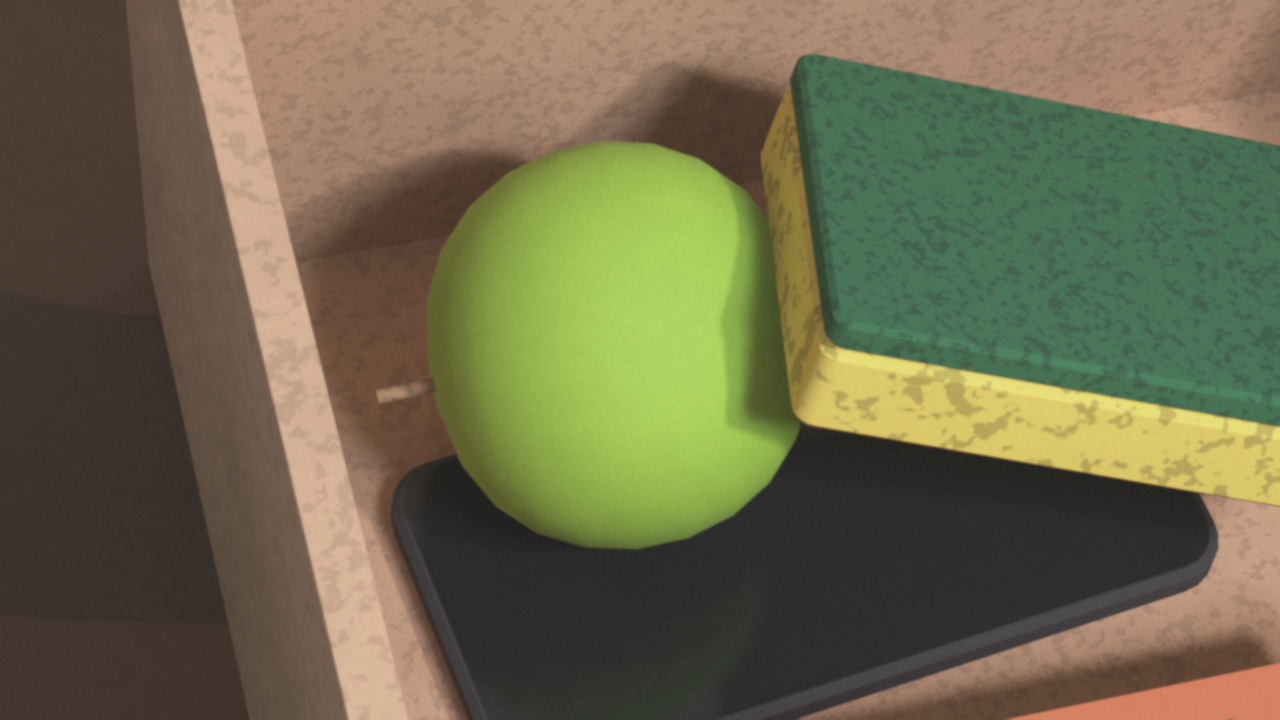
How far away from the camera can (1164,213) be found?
615 mm

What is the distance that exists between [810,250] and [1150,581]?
0.11 meters

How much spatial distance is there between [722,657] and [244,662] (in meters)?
0.08

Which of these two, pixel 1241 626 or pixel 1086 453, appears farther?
pixel 1241 626

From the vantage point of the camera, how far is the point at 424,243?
2.264 feet

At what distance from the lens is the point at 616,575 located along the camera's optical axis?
25.41 inches

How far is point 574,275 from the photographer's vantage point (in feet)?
1.96

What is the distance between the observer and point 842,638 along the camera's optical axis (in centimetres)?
64.2

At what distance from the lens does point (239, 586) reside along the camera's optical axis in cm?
60.2

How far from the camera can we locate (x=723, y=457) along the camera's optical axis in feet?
1.99

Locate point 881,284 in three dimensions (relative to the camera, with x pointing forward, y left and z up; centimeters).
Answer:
(57.9, -3.9, 1.2)

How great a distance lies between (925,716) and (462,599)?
0.280ft

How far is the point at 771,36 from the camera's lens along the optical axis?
66.2 centimetres

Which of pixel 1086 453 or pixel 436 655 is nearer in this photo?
pixel 1086 453

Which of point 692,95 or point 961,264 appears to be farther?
point 692,95

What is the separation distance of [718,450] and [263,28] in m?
0.11

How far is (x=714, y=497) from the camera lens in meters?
0.61

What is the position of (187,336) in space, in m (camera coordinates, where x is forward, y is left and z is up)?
(0.617, 0.078, 0.004)

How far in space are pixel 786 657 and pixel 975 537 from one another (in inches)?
1.71

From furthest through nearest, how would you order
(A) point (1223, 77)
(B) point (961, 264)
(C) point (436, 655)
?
(A) point (1223, 77) > (C) point (436, 655) > (B) point (961, 264)

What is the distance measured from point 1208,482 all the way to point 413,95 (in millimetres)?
160

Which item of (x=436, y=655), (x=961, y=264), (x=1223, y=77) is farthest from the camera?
(x=1223, y=77)

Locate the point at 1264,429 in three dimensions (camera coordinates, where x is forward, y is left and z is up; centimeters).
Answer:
(59.1, -10.3, -1.1)
